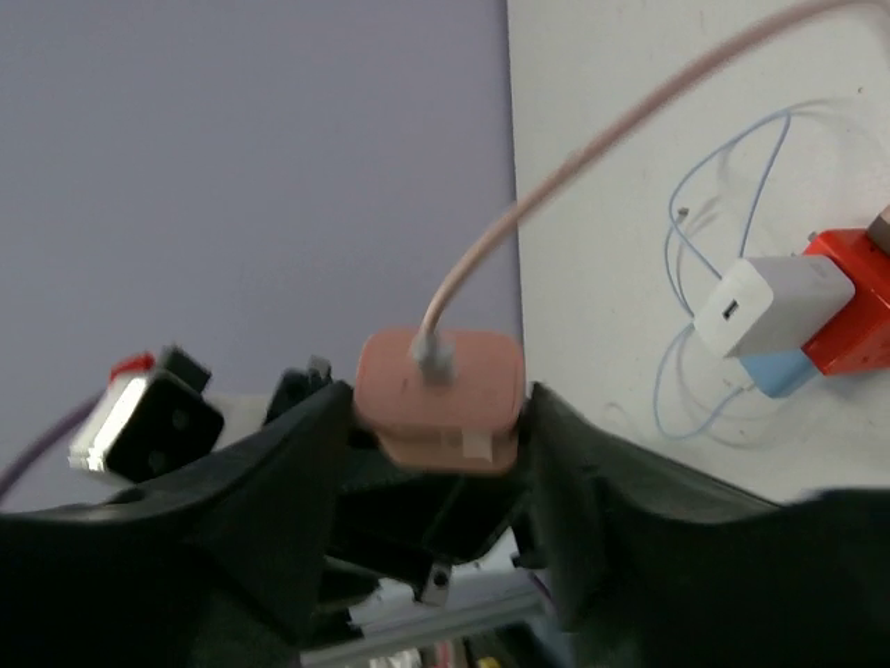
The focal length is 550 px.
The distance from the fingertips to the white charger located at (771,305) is 201 millimeters.
